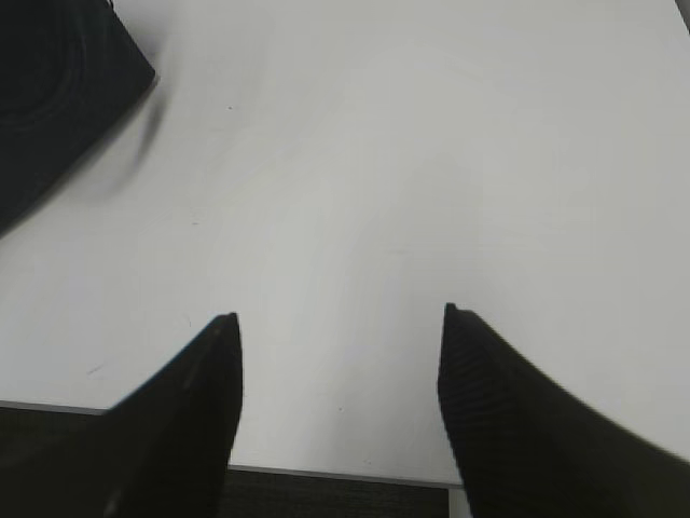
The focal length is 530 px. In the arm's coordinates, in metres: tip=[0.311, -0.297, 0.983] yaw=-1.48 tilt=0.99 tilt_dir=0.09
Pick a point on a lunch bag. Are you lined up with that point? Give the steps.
Lunch bag: at (55, 96)
Where the gripper would land if lowered vertically: (337, 483)
Gap right in the image ≈ -0.195 m
Gap up in the image ≈ 0.244 m
Image right, in the arm's axes = (cos(yaw), sin(yaw)) = (cos(-1.48), sin(-1.48)) = (0.091, -0.996)
Image up, in the arm's axes = (-sin(yaw), cos(yaw)) = (0.996, 0.091)
Move = gap right * image right + gap up * image up = -0.195 * (0.091, -0.996) + 0.244 * (0.996, 0.091) = (0.225, 0.216) m
New position = tip + move = (0.311, -0.297) + (0.225, 0.216) = (0.536, -0.081) m
Distance to move = sqrt(0.225^2 + 0.216^2) = 0.312 m
Lined up (within 0.02 m)? 0.312 >= 0.02, so no
